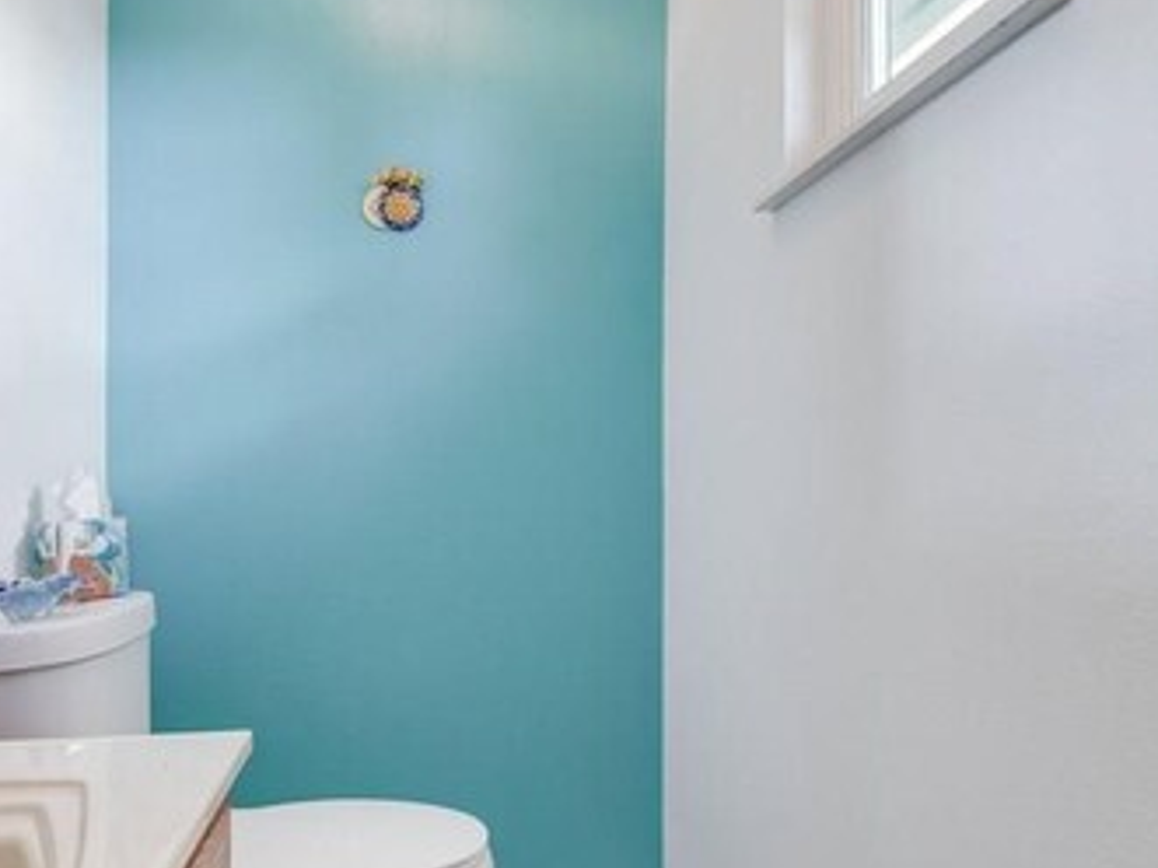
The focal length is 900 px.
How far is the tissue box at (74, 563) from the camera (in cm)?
161.6
